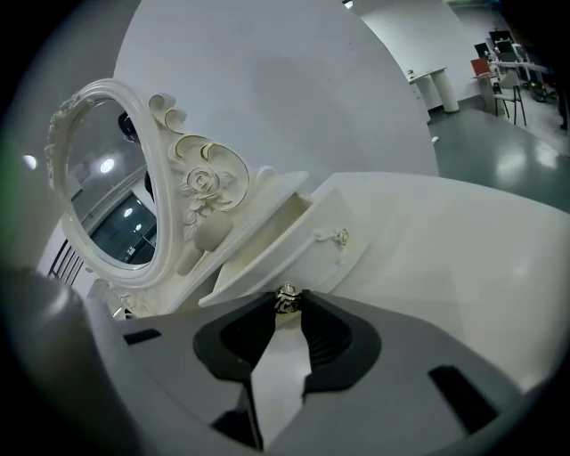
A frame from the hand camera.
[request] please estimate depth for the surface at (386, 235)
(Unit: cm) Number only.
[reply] 13.2
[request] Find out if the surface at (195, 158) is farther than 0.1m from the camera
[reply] yes
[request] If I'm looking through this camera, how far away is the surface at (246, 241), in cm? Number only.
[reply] 16.4
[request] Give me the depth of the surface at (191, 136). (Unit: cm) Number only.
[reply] 19.9
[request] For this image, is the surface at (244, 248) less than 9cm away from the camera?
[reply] no
